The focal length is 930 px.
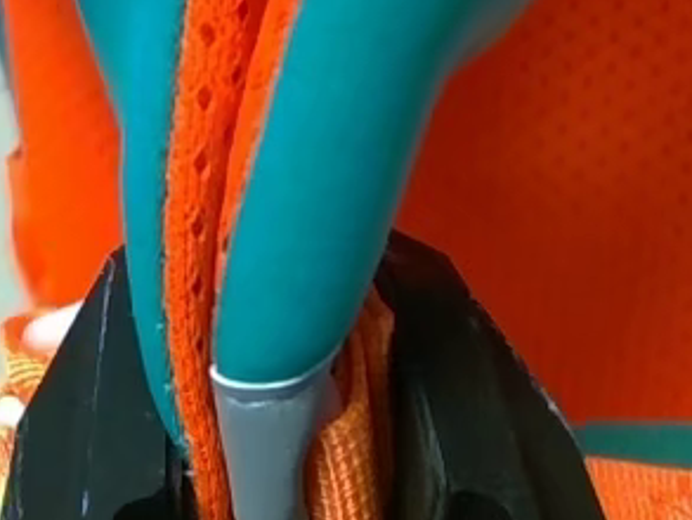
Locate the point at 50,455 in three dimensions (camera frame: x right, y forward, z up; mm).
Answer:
(-26, 80, -17)

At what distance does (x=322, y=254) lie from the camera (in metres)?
0.071

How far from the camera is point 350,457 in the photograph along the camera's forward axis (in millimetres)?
84

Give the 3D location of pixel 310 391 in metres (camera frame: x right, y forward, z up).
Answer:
(-0.003, 0.079, -0.011)

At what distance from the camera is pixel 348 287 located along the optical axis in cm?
7.4

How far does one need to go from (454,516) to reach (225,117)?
0.038 meters

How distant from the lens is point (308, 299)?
0.073 m

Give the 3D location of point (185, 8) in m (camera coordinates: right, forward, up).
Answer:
(-0.012, 0.066, 0.018)

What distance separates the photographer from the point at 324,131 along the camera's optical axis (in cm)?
6.7

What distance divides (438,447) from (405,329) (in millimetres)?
16

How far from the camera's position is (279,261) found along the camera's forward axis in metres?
0.071

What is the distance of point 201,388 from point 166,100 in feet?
0.080

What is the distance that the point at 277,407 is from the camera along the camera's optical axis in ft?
0.254

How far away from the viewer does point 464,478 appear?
0.265ft

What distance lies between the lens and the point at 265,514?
0.082 meters

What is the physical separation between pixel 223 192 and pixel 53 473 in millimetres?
29
